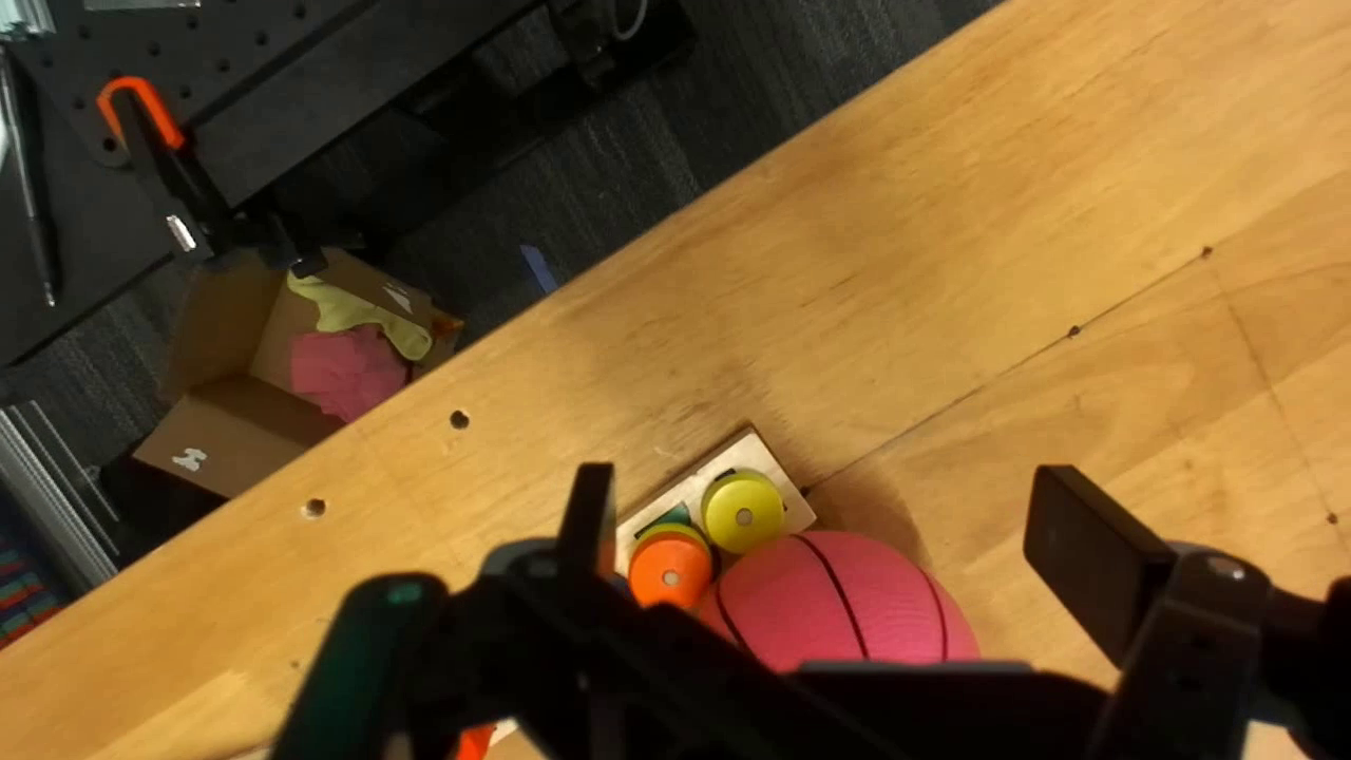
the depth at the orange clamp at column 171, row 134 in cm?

41.4 cm or so.

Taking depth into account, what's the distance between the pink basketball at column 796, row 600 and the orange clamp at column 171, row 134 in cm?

~40.1 cm

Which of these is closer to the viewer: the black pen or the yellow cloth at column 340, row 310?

That's the black pen.

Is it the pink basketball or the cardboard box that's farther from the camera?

Farther: the cardboard box

